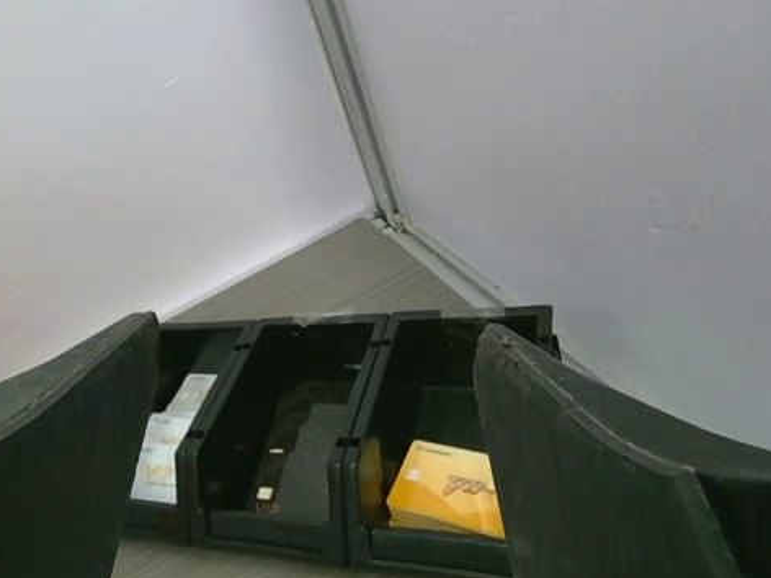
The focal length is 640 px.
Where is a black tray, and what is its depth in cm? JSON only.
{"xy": [291, 356], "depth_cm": 54.5}
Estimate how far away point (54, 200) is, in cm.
67.7
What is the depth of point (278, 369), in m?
0.544
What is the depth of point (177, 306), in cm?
77.6
